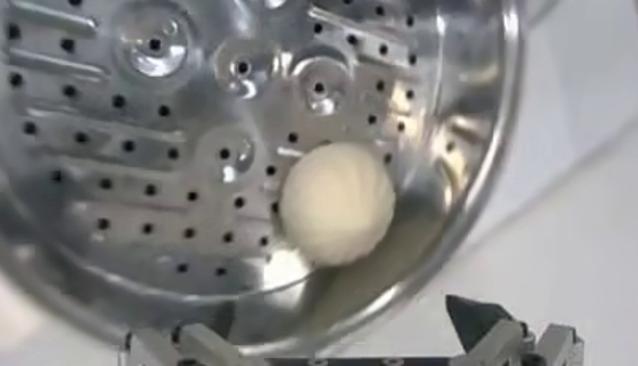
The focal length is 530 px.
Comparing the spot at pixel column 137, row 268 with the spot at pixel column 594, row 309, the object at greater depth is the spot at pixel column 594, row 309.
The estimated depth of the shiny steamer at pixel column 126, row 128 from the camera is 28 centimetres.
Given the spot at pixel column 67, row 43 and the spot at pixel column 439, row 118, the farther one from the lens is the spot at pixel column 439, row 118.
